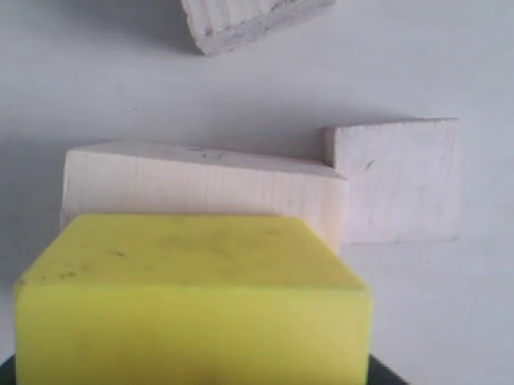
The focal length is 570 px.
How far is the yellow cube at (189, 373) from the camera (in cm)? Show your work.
Actual span ≈ 6.0 cm
Edges: (17, 373), (366, 373)
Span in pixels = 366 - 17 = 349 px
Distance = focal length · actual span / span in pixels = 570 · 6.0 / 349 = 9.8 cm
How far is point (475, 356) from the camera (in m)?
0.23
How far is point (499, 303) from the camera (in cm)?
22.6
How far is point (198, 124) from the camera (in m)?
0.23
